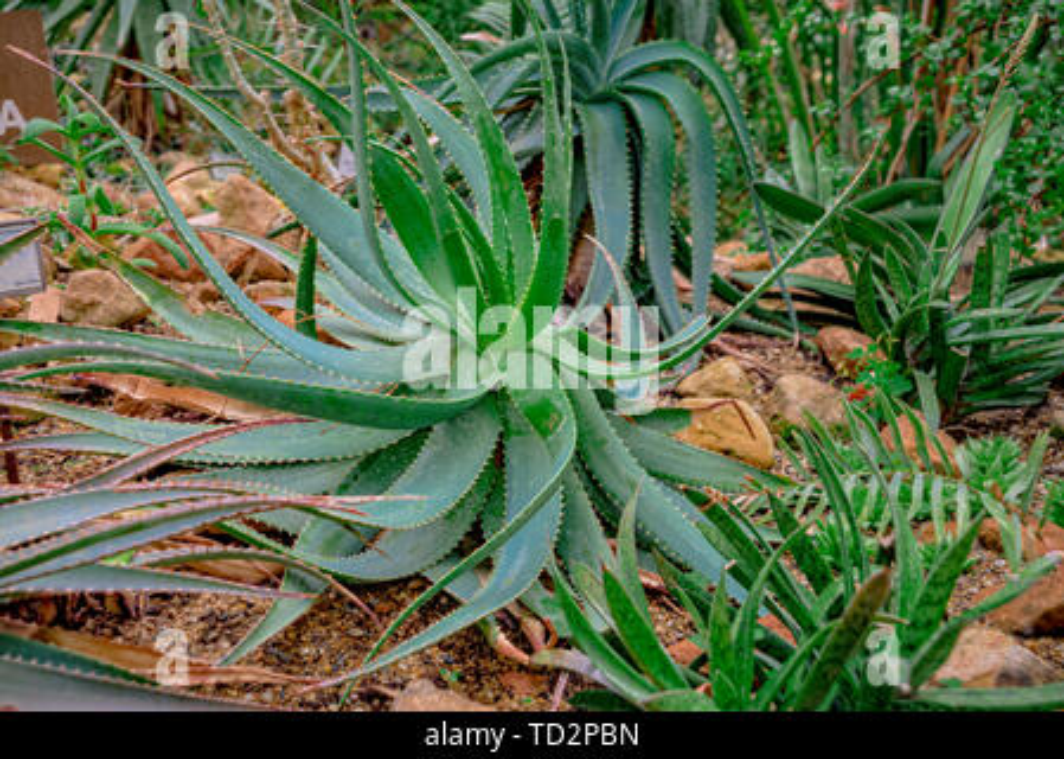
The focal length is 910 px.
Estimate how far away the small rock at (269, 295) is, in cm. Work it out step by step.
Edges: (246, 291), (293, 295)
True size ~ 8.8 cm
Size in the image = sqrt((293 - 246)**2 + (295 - 291)**2) = 47 px
Depth = focal length * true size / size in the image = 910 * 8.8 / 47 = 170.4 cm
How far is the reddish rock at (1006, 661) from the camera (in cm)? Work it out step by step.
Edges: (937, 671), (1063, 678)
True size ~ 12.1 cm
Size in the image = sqrt((1063 - 937)**2 + (678 - 671)**2) = 126 px
Depth = focal length * true size / size in the image = 910 * 12.1 / 126 = 87.4 cm
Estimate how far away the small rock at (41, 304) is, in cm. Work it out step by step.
Edges: (50, 286), (50, 322)
True size ~ 6.2 cm
Size in the image = 322 - 286 = 36 px
Depth = focal length * true size / size in the image = 910 * 6.2 / 36 = 156.7 cm
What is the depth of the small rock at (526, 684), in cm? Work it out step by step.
Edges: (499, 681), (547, 686)
True size ~ 5.3 cm
Size in the image = sqrt((547 - 499)**2 + (686 - 681)**2) = 48 px
Depth = focal length * true size / size in the image = 910 * 5.3 / 48 = 100.5 cm
